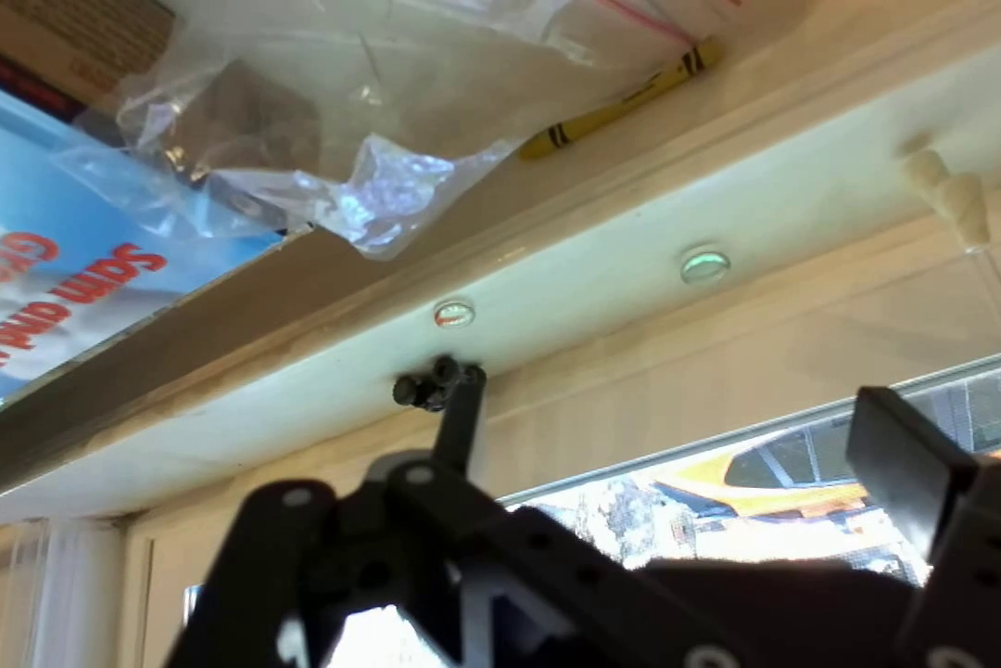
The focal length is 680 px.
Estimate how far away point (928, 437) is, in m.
0.130
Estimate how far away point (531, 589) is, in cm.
8.3
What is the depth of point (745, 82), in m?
0.255
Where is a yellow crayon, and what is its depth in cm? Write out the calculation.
Pixel: (620, 103)
Opposite edges: (521, 159), (720, 46)
Size in the image = √((720 − 521)² + (159 − 46)²) = 229 px
True size ≈ 9.0 cm
Distance from the camera = focal length × true size ÷ size in the image = 680 × 9.0 ÷ 229 = 26.7 cm
